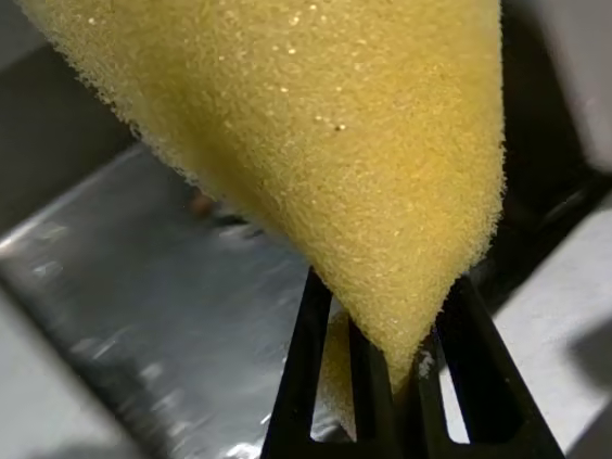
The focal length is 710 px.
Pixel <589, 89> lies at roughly 0.44m from the camera.
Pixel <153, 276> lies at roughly 0.71m from the camera.
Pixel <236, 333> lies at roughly 0.70m from the camera.
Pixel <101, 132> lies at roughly 0.71m from the camera.
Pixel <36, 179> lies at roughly 0.70m from the camera.
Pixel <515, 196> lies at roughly 0.80m from the camera.
